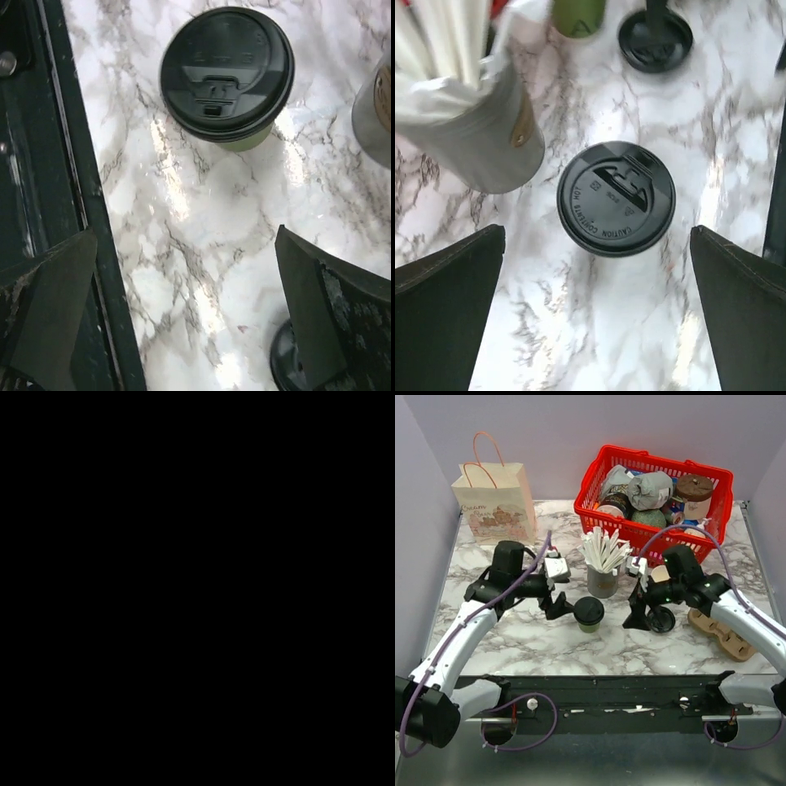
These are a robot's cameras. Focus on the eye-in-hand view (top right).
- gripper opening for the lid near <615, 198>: 9 cm
